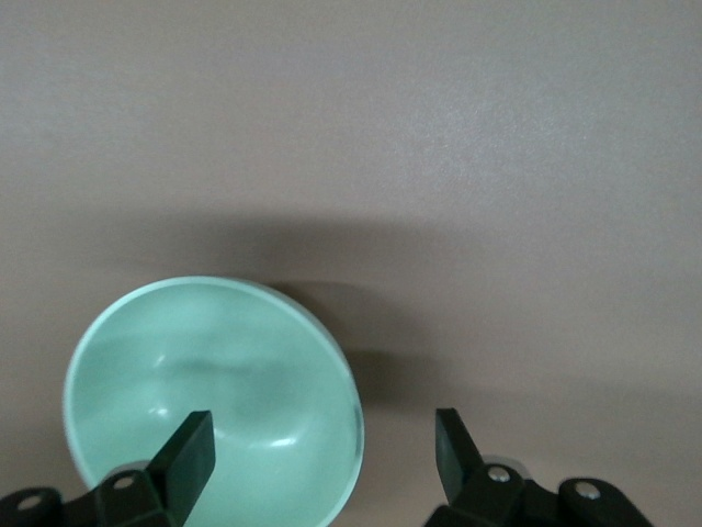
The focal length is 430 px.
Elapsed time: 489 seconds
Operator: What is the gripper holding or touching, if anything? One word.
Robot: Nothing
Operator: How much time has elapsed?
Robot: 489 seconds
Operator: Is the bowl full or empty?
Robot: The bowl looks empty.
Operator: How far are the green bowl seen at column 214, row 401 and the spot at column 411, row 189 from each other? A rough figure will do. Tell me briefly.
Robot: Around 0.16m, point to point.
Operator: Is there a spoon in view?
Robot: No, there is no spoon in view.
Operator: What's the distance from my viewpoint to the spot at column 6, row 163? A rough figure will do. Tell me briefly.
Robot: About 0.23m.
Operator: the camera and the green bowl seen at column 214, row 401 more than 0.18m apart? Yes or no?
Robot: Yes
